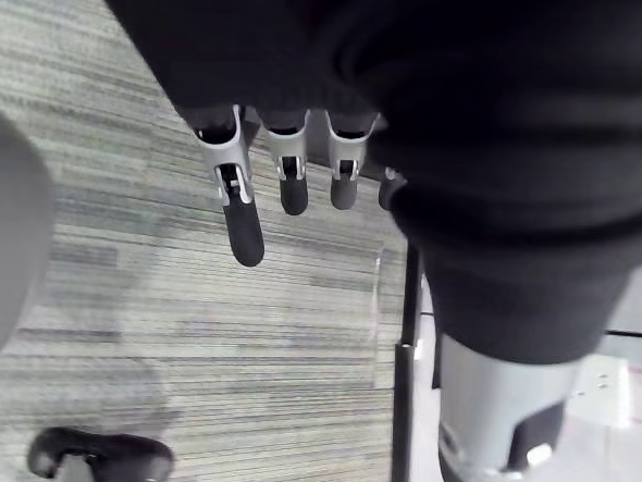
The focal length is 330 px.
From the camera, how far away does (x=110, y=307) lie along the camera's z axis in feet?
1.710

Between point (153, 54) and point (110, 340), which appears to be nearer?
point (153, 54)

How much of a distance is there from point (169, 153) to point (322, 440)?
1.973ft

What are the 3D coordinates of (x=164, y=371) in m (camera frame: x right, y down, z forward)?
(-0.249, 0.210, 0.543)

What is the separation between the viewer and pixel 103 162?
0.531 m

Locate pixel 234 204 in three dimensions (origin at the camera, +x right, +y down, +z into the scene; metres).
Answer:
(-0.036, -0.015, 0.139)

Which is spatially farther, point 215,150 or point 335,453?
point 335,453

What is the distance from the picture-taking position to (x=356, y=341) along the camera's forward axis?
0.703 m

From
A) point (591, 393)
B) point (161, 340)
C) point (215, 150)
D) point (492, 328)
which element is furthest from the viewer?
point (161, 340)

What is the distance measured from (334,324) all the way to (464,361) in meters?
0.631

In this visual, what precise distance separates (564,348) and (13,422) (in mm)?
661

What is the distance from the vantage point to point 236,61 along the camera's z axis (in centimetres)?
7.2

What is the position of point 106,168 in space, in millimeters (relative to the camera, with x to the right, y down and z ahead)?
(-331, -112, 532)

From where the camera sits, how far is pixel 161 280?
550mm

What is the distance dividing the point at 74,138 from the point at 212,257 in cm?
26.6

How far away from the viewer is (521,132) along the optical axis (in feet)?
0.154

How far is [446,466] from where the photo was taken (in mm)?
92

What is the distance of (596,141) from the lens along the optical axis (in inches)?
1.66

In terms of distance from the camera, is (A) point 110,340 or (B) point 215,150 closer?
(B) point 215,150

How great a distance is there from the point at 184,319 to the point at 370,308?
37.3cm

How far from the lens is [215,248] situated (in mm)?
588

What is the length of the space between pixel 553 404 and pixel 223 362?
0.580m

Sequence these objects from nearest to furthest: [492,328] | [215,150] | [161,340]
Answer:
[492,328]
[215,150]
[161,340]
